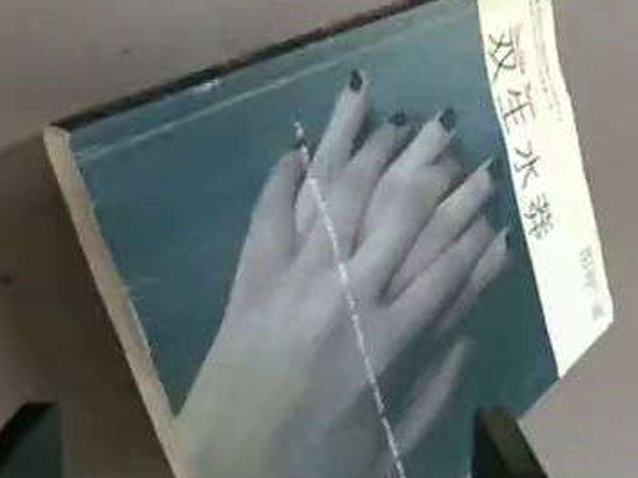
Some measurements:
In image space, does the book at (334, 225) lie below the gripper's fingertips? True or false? False
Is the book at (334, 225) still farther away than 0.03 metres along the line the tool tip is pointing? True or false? True
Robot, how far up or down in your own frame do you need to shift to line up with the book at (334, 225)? Up 0.03 metres
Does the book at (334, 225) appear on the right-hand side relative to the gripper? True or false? True
